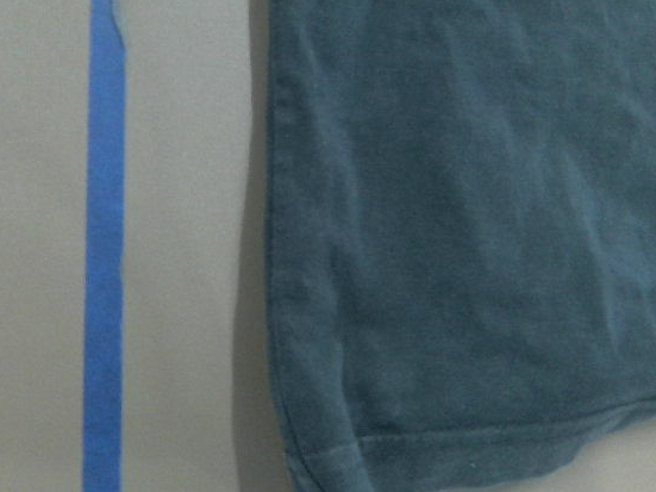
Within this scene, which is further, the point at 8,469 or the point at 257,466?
the point at 257,466

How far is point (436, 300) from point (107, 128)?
0.369ft

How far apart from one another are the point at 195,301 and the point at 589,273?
5.37 inches

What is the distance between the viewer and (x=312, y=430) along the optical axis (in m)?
0.154

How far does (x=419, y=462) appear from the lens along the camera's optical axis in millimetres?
168

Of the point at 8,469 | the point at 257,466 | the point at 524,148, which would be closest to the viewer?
the point at 8,469

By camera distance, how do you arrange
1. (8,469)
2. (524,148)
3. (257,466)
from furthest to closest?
(524,148) > (257,466) > (8,469)

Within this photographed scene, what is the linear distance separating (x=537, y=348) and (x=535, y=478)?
1.99 inches

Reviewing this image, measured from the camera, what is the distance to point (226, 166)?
16.6 centimetres

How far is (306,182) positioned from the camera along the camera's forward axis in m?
0.170

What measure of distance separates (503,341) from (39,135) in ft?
0.500

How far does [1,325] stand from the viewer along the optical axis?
143 mm

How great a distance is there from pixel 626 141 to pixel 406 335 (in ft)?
0.398

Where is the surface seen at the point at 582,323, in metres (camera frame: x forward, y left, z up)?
(0.191, -0.087, -0.026)

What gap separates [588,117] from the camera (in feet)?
0.693

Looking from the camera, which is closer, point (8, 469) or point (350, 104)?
point (8, 469)

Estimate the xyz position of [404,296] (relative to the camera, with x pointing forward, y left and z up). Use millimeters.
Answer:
(176, -24, -16)

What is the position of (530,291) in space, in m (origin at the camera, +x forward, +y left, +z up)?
(0.189, -0.068, -0.015)

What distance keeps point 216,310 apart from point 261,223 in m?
0.029

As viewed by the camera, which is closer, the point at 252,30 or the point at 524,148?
the point at 252,30

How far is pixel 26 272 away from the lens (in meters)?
0.146

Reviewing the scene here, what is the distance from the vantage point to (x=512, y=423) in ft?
0.579

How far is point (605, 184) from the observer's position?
0.692ft
